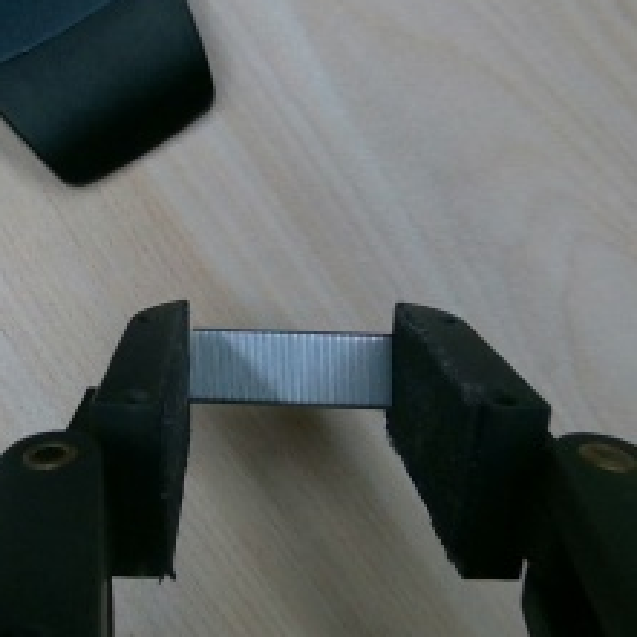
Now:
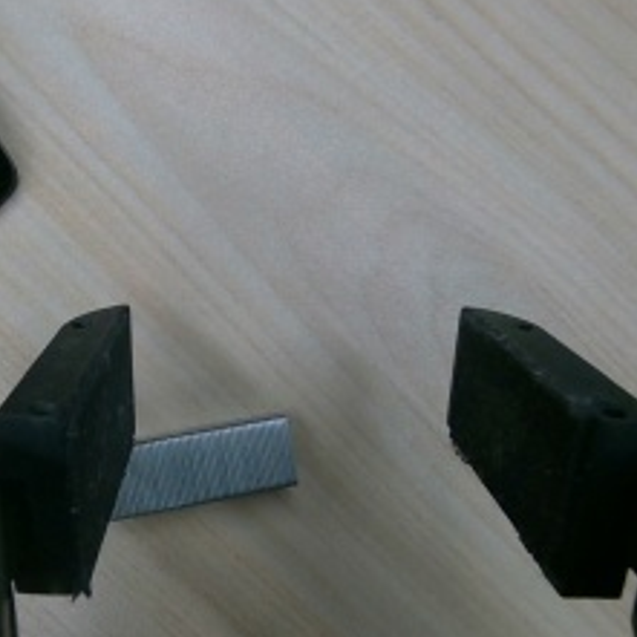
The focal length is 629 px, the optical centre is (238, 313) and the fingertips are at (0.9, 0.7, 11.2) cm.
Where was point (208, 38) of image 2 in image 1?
[404, 3]
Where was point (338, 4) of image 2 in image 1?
out of view
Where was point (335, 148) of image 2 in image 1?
[503, 122]
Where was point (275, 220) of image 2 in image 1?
[434, 177]
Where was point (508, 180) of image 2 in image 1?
out of view
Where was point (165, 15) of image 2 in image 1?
out of view
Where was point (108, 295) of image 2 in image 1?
[272, 215]
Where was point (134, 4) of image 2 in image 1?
out of view
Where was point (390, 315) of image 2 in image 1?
[524, 284]
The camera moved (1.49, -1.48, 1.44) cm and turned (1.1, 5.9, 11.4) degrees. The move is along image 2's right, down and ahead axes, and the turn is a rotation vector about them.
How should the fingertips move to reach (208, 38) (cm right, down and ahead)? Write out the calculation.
Same point in image 1: (404, 3)
Lens distortion: small
Corrected for the turn = (404, 3) rotated by (-1.1, -5.9, -11.4) degrees = (274, 3)
Shift in x = 274 - 208 = 66 px
Pixels from centre = 274 - 238 = 36 px
Depth = (focal length × move right - pixels from centre × move ahead) / shift = (629 × 1.49 - 36 × 1.44) / 66 = (937.21 - 51.84) / 66 = 885.37 / 66 = 13.4 cm
Right of the camera = (x - centre x) × depth / focal length = (208 - 238) × 13.4 / 629 = -0.6 cm
Down from the camera = (y - centre y) × depth / focal length = (38 - 313) × 13.4 / 629 = -5.9 cm
From the fingertips = (right, down, depth) - fingertips = (-0.6, -5.9, 13.4) - (0.9, 0.7, 11.2) = (-1.5, -6.6, 2.2) cm
Between the fingers? no
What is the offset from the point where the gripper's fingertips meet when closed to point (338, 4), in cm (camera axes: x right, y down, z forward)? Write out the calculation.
Same point in image 1: out of view, so can't triangulate
Depth ≈ 13.4 cm
Right of the camera = (x - centre x) × depth / focal length = (338 - 238) × 13.4 / 629 = 2.1 cm
Down from the camera = (y - centre y) × depth / focal length = (4 - 313) × 13.4 / 629 = -6.6 cm
From the fingertips = (right, down, depth) - fingertips = (2.1, -6.6, 13.4) - (0.9, 0.7, 11.2) = (1.2, -7.3, 2.2) cm
Between the fingers? no
